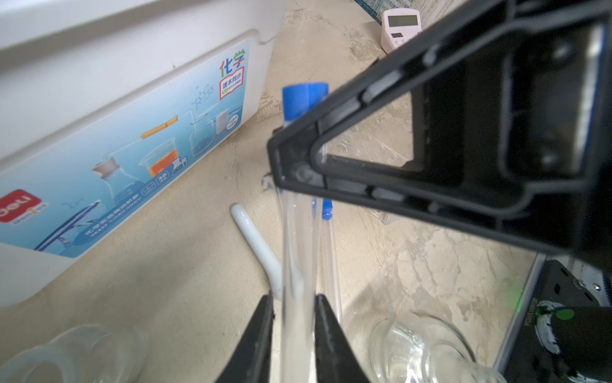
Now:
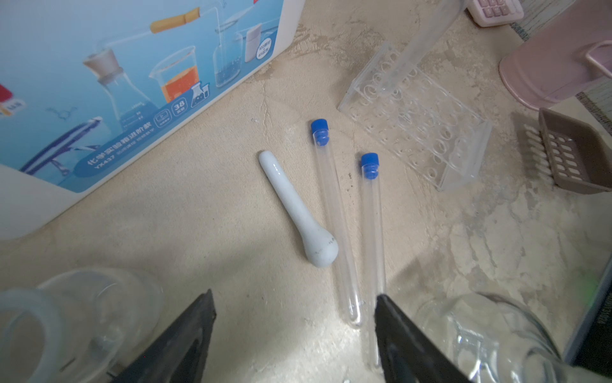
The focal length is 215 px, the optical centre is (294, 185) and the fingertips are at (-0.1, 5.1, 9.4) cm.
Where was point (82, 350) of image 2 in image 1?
out of view
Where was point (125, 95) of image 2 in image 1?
[120, 181]
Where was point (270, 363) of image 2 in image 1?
out of view
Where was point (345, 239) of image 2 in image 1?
[306, 274]
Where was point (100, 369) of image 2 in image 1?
out of view
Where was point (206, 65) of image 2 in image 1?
[183, 146]
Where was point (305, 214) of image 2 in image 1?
[270, 257]
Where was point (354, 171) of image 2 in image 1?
[312, 214]
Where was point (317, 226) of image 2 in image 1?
[281, 266]
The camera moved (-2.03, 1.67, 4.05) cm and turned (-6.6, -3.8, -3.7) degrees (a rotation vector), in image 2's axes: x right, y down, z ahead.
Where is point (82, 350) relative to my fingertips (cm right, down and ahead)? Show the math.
Same point in image 1: out of view, so can't triangulate
Depth ≈ 7.8 cm
Right of the camera ≈ -7.7 cm
Down from the camera ≈ 5.6 cm
Offset = (right, down, depth) - fingertips = (-7.7, 5.6, 7.8) - (-0.1, 5.1, 9.4) = (-7.6, 0.5, -1.6) cm
Would closing now pinch that exact spot? no
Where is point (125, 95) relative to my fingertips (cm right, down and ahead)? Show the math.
Same point in image 1: (120, 181)
Lens distortion: small, but non-square pixels can throw off triangulation
Depth ≈ 11.2 cm
Right of the camera ≈ -8.8 cm
Down from the camera ≈ -4.4 cm
Offset = (right, down, depth) - fingertips = (-8.8, -4.4, 11.2) - (-0.1, 5.1, 9.4) = (-8.7, -9.5, 1.8) cm
Would closing now pinch that exact spot? no
